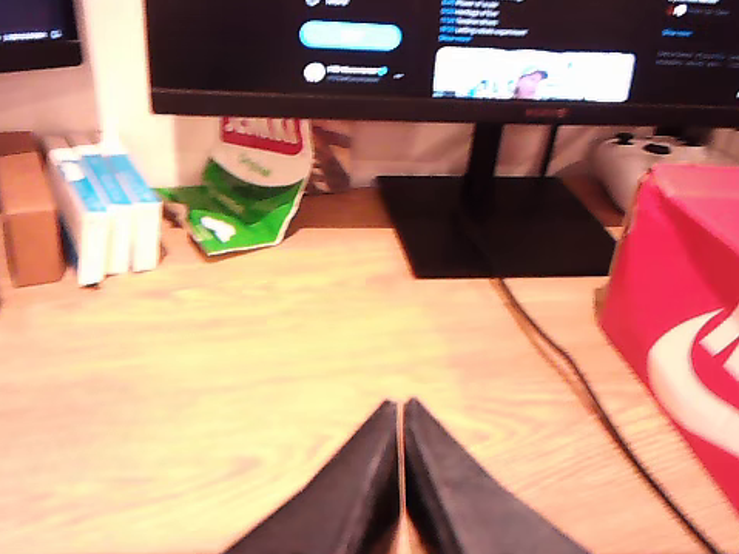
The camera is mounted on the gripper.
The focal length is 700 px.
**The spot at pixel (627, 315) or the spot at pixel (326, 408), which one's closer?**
the spot at pixel (326, 408)

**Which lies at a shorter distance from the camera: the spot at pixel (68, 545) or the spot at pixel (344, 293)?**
the spot at pixel (68, 545)

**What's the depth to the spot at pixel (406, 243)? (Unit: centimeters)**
56.4 centimetres

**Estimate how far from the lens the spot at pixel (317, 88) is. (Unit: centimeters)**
48.0 centimetres

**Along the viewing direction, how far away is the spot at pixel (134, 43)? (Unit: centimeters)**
56.0 centimetres

